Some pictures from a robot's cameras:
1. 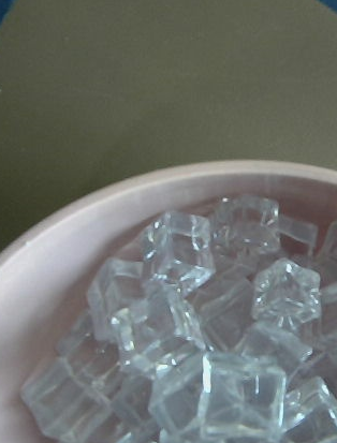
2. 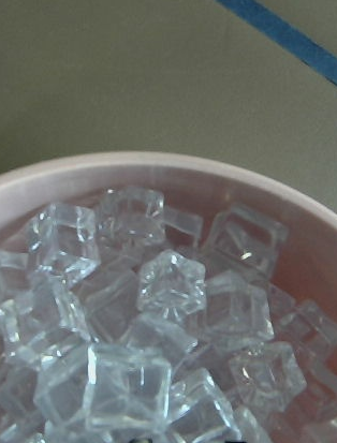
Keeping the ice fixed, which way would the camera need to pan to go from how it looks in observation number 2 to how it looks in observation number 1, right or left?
Left.

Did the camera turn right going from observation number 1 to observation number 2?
Yes.

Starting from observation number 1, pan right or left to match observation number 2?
Right.

